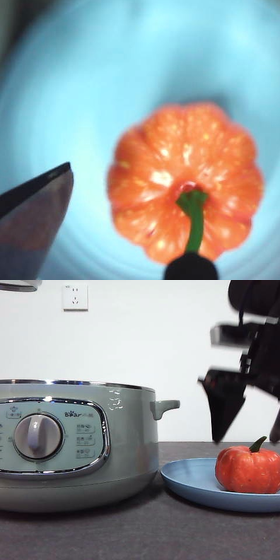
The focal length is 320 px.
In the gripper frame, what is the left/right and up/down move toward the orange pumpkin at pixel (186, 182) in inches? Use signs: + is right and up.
[0.0, -0.4]
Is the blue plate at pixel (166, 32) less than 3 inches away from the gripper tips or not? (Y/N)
N.
